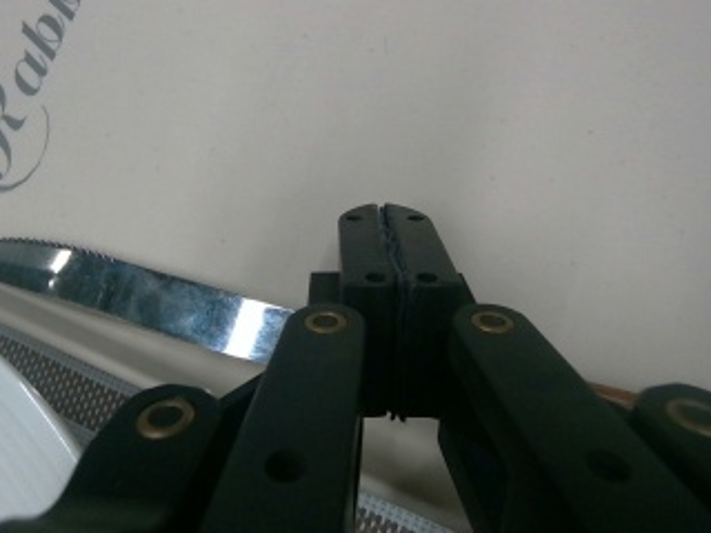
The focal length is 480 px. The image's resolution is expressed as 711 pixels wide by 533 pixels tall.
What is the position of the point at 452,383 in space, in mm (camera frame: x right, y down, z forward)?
(16, 20, 82)

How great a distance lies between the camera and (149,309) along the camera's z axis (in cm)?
11.7

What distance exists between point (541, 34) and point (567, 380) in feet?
0.288

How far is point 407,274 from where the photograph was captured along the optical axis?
0.083 meters

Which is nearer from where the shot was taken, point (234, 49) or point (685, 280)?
point (685, 280)

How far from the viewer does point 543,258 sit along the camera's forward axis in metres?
0.105

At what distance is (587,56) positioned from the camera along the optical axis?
0.365 feet

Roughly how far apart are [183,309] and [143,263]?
19 millimetres

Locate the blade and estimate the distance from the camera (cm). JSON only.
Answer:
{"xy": [121, 292], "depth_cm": 11.9}

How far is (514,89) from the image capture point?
0.371 feet

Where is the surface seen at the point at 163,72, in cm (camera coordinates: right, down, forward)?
(-5.3, -5.4, 13.2)

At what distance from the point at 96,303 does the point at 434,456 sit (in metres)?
0.090

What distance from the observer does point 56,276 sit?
0.125m

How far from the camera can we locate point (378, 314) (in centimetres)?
8.3

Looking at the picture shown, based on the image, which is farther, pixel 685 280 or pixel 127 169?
pixel 127 169

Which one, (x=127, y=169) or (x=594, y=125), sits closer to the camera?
(x=594, y=125)

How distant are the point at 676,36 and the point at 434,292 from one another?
86mm

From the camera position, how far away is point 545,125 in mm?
110
